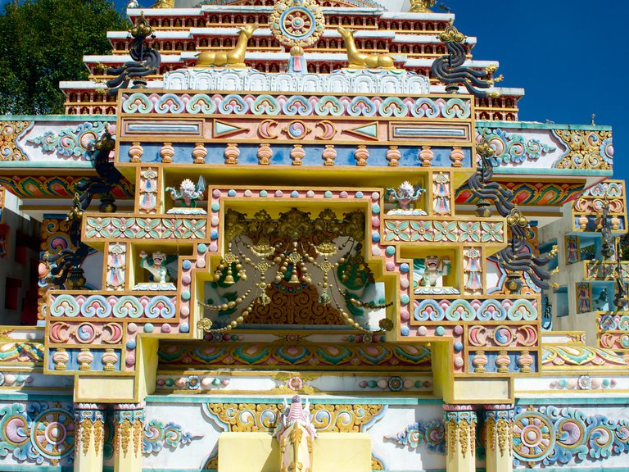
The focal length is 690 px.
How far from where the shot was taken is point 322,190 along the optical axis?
9803mm

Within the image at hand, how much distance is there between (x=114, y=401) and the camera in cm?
909

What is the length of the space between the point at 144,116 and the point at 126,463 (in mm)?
4839

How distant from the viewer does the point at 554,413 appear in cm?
991

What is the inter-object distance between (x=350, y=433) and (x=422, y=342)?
1605 millimetres

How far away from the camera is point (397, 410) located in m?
9.77

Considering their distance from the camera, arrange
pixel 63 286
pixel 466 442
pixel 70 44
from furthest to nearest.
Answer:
pixel 70 44 → pixel 63 286 → pixel 466 442

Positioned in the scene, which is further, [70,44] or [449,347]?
[70,44]

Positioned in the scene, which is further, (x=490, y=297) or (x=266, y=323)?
(x=266, y=323)

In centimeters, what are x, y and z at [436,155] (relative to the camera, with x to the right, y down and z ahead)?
(179, -118, 1019)

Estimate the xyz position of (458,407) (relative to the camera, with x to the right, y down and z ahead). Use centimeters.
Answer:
(194, 232, 941)

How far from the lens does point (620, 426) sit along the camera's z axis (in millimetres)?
10015

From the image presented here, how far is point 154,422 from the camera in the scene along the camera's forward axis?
377 inches

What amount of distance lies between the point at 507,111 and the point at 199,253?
9.10 meters

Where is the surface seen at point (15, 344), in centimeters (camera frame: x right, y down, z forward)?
(-472, 171, 1068)

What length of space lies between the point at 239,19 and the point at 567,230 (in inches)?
365

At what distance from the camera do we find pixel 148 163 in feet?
32.3

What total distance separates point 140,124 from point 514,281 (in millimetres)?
5995

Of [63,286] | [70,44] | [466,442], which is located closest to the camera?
[466,442]

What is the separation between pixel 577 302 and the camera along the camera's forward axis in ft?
43.7

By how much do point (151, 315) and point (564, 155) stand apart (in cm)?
767

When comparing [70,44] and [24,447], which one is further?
[70,44]

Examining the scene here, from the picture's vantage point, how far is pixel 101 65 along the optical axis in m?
16.5
